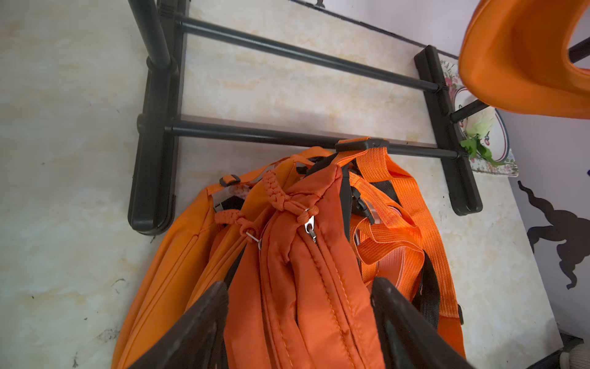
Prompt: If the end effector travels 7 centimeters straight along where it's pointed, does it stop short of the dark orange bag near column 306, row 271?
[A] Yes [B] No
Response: [B]

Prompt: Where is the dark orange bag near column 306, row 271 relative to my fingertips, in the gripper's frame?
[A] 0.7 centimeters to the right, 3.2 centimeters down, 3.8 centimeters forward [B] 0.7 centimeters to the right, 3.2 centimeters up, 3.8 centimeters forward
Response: [A]

